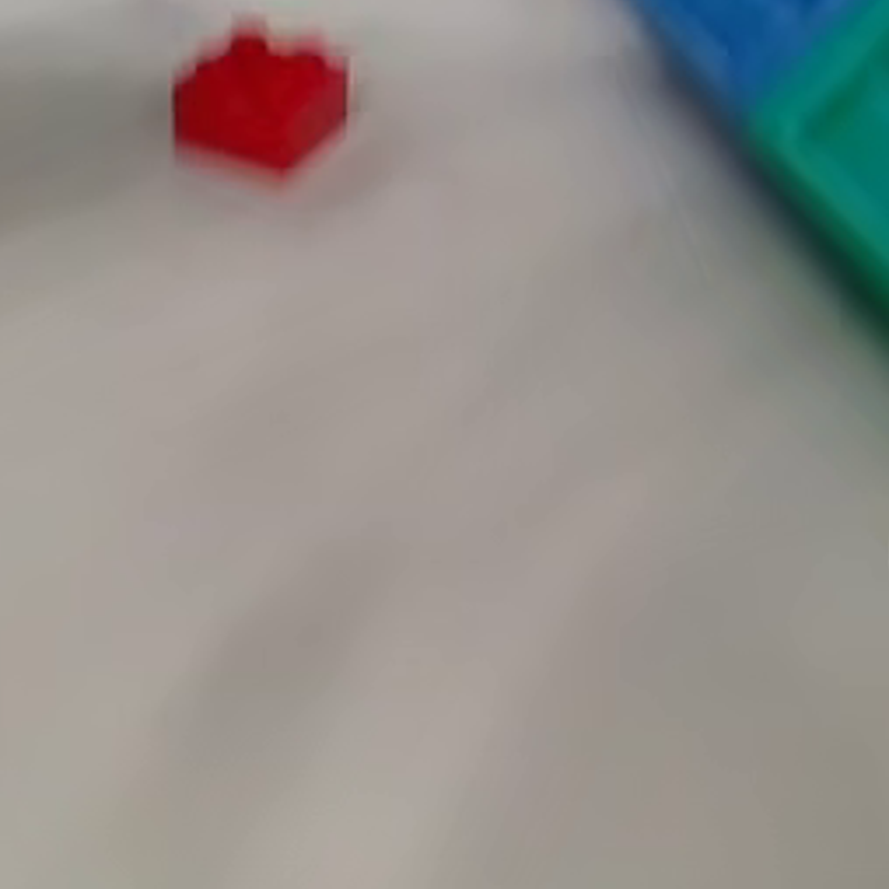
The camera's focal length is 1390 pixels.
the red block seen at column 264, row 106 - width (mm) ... 37
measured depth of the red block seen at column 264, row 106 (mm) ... 314
